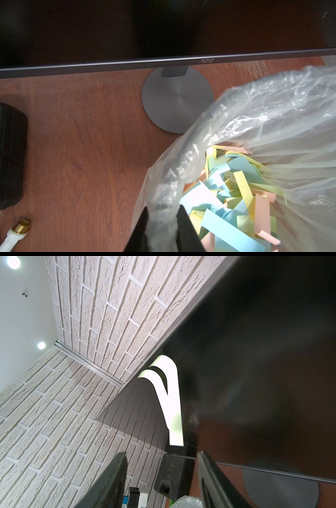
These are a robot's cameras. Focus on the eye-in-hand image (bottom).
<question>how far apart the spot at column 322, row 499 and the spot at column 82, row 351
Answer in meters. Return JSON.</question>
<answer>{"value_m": 1.069}</answer>
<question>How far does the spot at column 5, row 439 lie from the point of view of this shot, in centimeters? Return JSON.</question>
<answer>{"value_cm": 58.3}</answer>
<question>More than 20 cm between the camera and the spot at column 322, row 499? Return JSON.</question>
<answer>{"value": true}</answer>
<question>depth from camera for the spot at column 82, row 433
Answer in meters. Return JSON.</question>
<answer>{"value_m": 0.729}</answer>
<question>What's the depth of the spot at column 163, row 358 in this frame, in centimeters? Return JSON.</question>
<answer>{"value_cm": 12.0}</answer>
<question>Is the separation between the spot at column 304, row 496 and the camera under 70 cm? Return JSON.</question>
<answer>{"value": true}</answer>
